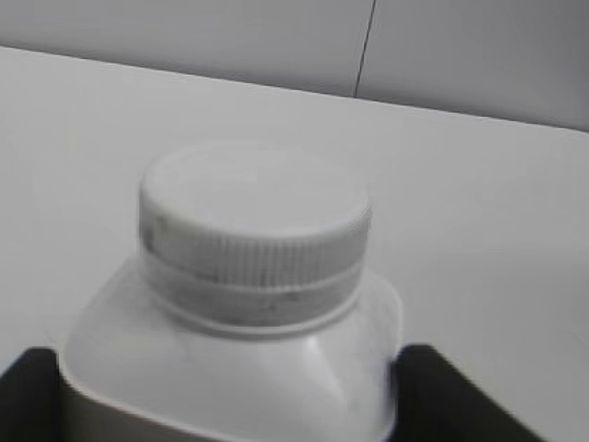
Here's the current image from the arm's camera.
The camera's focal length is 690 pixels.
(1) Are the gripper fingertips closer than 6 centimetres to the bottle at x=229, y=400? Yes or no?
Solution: Yes
